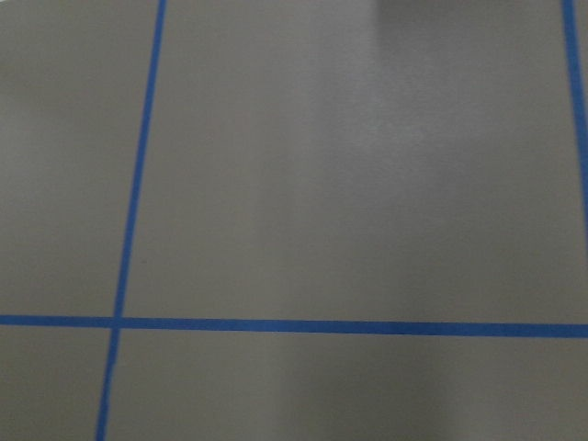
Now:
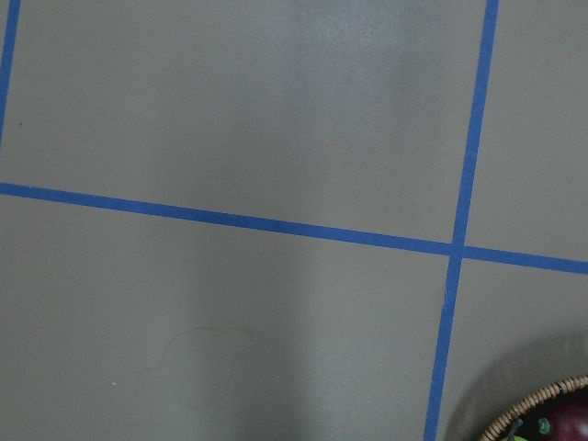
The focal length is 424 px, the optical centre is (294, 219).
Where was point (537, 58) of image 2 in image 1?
out of view
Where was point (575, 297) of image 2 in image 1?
out of view
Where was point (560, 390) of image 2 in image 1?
out of view
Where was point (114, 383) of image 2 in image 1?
out of view
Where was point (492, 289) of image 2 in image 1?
out of view
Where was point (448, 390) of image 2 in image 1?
out of view
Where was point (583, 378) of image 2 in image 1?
out of view
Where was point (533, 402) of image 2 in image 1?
out of view
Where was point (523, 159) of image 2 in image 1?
out of view
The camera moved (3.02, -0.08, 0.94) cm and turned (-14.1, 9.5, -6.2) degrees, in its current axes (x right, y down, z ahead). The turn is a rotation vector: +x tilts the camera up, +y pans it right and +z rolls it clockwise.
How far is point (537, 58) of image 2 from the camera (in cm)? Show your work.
Match in image 1: out of view, so can't triangulate
Depth ≈ 33.8 cm
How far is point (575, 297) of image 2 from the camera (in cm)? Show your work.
Match in image 1: out of view, so can't triangulate
Depth ≈ 33.9 cm
